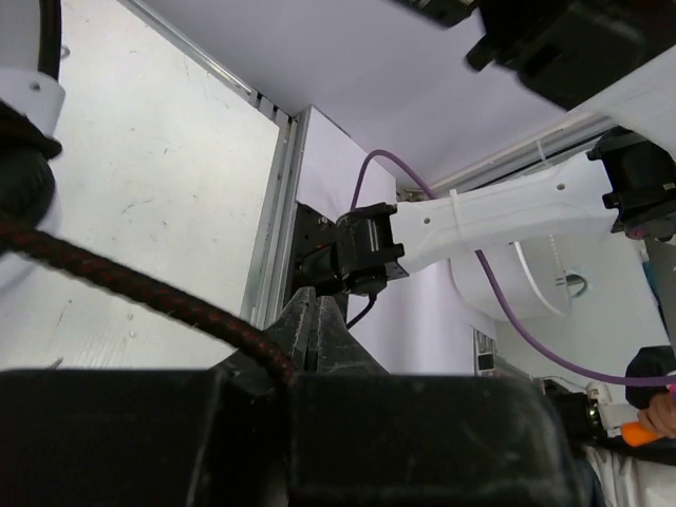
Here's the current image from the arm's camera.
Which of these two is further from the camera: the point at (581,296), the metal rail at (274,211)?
The point at (581,296) sits farther back.
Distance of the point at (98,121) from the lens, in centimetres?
The point at (98,121) sits about 39.0 centimetres away.
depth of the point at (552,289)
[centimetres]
87.0 centimetres or so.
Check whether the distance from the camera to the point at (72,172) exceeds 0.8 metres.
no
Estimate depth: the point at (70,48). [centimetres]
The point at (70,48) sits about 39.3 centimetres away.
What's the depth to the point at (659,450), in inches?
35.4 inches or so.
